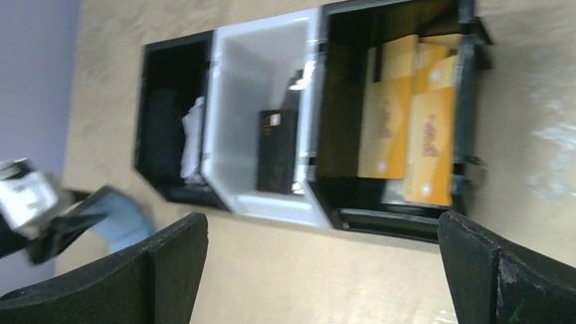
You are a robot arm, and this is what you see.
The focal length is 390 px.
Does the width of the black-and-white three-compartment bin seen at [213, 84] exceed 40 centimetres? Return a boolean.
false
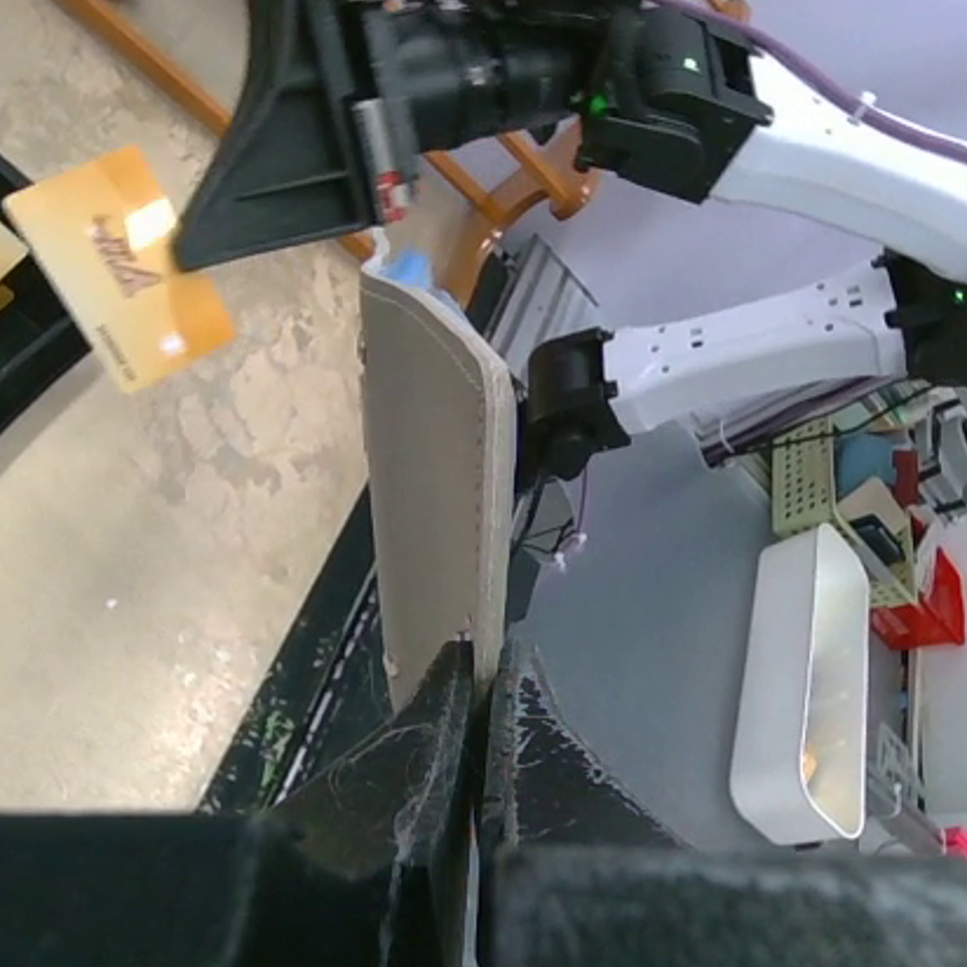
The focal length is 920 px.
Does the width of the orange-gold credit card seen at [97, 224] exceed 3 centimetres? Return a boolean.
true
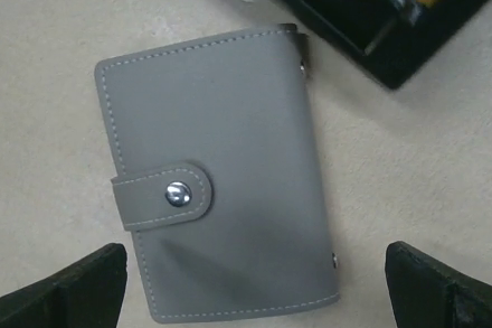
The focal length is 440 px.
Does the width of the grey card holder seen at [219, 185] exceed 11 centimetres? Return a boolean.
false
